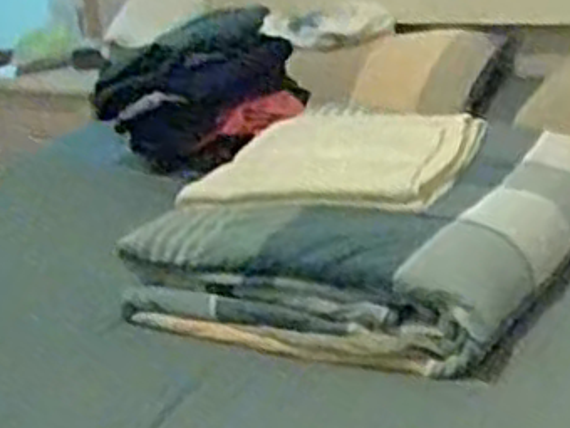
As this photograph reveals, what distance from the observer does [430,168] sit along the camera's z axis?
1611 mm

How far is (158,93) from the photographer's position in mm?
2074

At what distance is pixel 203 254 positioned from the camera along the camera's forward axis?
5.033ft

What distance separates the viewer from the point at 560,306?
1.493 m

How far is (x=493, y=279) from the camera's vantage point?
4.449 feet

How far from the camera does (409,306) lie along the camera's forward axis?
1367 millimetres

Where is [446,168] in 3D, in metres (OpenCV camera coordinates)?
(0.233, -0.065, 1.644)

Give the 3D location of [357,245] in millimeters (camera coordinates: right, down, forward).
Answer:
(89, 40, 1377)

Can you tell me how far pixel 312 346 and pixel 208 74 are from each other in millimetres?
867

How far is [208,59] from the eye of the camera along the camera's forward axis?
2.138m

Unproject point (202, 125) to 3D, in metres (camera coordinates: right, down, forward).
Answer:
(-0.158, -0.169, 2.120)

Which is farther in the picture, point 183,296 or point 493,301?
point 183,296

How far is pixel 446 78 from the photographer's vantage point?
7.698 feet

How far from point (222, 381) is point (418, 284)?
0.272 metres

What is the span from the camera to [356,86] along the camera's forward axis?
258.7cm

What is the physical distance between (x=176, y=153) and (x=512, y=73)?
100.1 cm

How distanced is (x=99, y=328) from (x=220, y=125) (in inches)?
29.25

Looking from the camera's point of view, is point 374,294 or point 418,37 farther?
point 418,37

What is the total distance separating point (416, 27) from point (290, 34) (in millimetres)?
306

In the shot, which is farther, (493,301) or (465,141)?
(465,141)

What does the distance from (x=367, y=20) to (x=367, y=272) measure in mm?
1352

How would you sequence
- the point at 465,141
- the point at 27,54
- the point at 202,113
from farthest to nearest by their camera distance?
the point at 27,54, the point at 202,113, the point at 465,141

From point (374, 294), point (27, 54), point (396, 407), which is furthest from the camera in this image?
point (27, 54)
